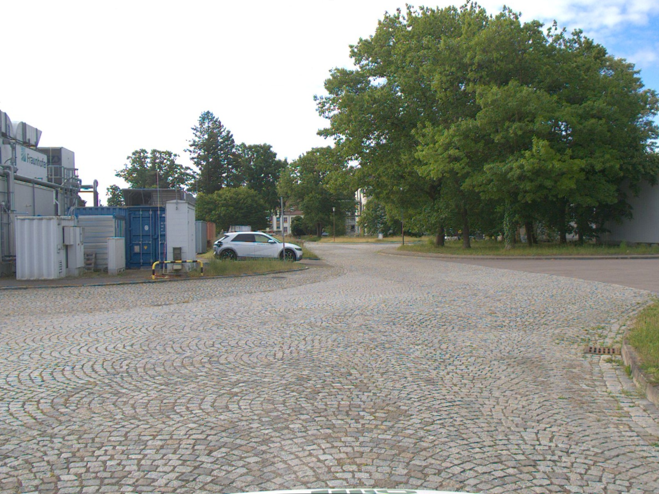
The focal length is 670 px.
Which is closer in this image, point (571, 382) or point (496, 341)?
point (571, 382)

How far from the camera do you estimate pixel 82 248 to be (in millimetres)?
24196

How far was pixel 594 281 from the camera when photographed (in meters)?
19.4

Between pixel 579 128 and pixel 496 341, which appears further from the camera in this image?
pixel 579 128

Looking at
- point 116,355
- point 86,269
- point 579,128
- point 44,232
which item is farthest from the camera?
point 579,128

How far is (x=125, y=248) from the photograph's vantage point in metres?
25.7

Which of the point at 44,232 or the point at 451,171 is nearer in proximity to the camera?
the point at 44,232

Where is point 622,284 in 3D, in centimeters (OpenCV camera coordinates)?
(805, 98, 1833)

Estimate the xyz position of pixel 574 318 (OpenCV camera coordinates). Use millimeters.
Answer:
(4580, 1283, 12445)

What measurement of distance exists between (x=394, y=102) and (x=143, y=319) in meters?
33.0

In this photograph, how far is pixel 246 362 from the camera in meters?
8.28

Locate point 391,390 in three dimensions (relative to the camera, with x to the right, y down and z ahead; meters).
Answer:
(0.62, 1.39, 6.74)

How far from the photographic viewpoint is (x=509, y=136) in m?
35.3

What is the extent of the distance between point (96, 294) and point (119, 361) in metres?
12.2

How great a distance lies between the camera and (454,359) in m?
8.49

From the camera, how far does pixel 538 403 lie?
634 cm

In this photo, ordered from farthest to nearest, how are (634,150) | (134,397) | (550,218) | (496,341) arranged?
(550,218)
(634,150)
(496,341)
(134,397)

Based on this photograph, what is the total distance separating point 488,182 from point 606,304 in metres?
30.8

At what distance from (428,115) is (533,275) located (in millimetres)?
21894

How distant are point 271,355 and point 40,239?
1665 cm

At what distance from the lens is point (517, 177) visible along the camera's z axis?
3839 cm

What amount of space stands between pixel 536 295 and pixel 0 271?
1826 cm

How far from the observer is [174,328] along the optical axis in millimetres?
11284
